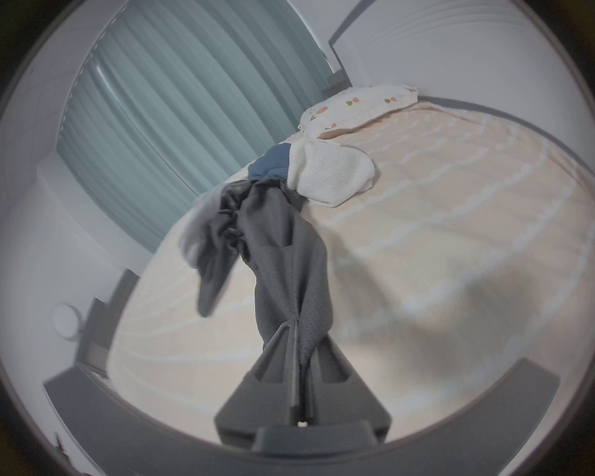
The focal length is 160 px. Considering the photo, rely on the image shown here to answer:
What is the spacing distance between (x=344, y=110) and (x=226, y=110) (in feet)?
3.783

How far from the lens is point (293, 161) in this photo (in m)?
0.236

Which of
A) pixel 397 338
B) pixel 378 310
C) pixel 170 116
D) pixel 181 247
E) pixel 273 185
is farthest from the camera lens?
pixel 170 116

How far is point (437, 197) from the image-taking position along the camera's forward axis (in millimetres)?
160

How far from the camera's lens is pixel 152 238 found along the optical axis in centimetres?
192.4

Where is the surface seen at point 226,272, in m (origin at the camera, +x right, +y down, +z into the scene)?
(-0.137, 0.066, 0.291)

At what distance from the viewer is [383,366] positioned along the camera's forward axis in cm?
9.8

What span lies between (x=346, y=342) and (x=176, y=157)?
187.8cm

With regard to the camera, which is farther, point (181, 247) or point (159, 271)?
point (159, 271)

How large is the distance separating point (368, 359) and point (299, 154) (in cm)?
26.7

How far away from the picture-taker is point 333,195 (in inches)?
9.62

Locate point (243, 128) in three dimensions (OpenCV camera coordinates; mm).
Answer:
(-456, -933, 1165)

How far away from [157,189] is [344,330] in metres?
2.172

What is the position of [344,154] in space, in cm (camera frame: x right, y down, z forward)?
(7.7, -13.7, 23.7)

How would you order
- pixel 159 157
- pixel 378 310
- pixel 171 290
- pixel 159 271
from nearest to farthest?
1. pixel 378 310
2. pixel 171 290
3. pixel 159 271
4. pixel 159 157

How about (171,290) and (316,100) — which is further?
(316,100)

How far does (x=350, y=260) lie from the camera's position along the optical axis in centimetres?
17.9

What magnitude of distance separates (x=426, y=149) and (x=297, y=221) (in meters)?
0.280

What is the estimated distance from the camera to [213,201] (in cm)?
33.7

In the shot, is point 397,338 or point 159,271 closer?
point 397,338

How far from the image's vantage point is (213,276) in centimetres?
27.7

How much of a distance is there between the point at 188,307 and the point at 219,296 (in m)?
0.118

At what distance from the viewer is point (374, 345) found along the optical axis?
0.369 ft
